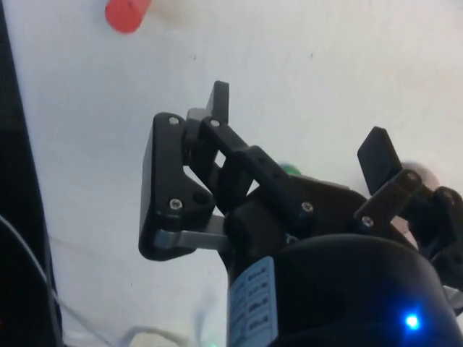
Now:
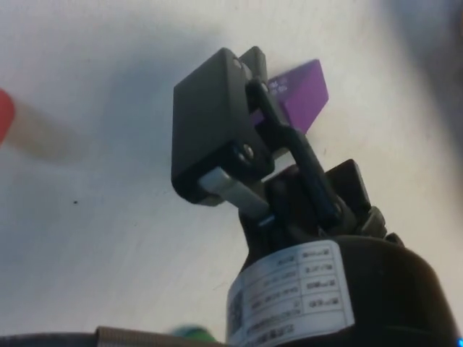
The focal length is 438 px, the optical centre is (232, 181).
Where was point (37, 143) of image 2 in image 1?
[164, 12]
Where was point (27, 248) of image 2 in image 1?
[164, 94]
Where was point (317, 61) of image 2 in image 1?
out of view
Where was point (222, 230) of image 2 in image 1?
[294, 76]
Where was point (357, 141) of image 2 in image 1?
out of view
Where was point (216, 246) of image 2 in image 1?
[291, 91]
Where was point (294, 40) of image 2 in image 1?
out of view
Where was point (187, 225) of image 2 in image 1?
[268, 73]
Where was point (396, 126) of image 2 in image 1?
out of view
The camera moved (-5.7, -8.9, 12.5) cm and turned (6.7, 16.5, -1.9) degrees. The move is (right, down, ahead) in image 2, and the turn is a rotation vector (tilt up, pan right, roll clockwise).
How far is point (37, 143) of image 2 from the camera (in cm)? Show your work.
In image 1: (164, 12)
Lens distortion: small
With the camera's turn undone = (164, 12) rotated by (-6.7, -16.5, 1.9) degrees = (36, 52)
Parallax in y = 52 - 143 = -91 px
Pixels from centre = 52 - 181 = -129 px
Depth = (focal length · move down - pixels from centre · move ahead) / parallax = (438 · (-8.9) - (-129) · 12.5) / (-91) = (-3898.2 - (-1612.5)) / (-91) = -2285.7 / (-91) = 25.1 cm
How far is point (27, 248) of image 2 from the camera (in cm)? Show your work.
In image 1: (164, 94)
Lens distortion: small
With the camera's turn undone = (164, 94) rotated by (-6.7, -16.5, 1.9) degrees = (30, 137)
Parallax in y = 137 - 248 = -111 px
Pixels from centre = 137 - 181 = -44 px
Depth = (focal length · move down - pixels from centre · move ahead) / parallax = (438 · (-8.9) - (-44) · 12.5) / (-111) = (-3898.2 - (-550)) / (-111) = -3348.2 / (-111) = 30.2 cm
